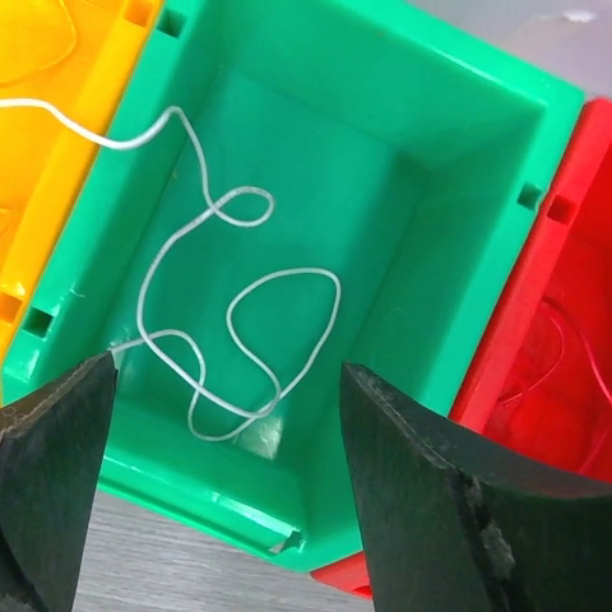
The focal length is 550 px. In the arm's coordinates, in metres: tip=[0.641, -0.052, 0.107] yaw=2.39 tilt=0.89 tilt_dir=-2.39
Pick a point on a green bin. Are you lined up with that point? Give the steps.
Green bin: at (457, 217)
Spot straight below the gripper: (213, 350)
Error right in the image: about 0.080 m
Error up in the image: about 0.048 m
Image right, in the arm's axes = (cos(yaw), sin(yaw)) = (cos(2.39), sin(2.39)) = (-0.731, 0.683)
Image up, in the arm's axes = (-sin(yaw), cos(yaw)) = (-0.683, -0.731)
Move = error right * image right + error up * image up = 0.080 * (-0.731, 0.683) + 0.048 * (-0.683, -0.731) = (-0.091, 0.020) m
Goal = tip + move = (0.641, -0.052) + (-0.091, 0.020) = (0.550, -0.032) m
Length of the move = sqrt((-0.091)^2 + 0.020^2) = 0.093 m
Lined up (within 0.02 m)? 0.093 >= 0.02, so no
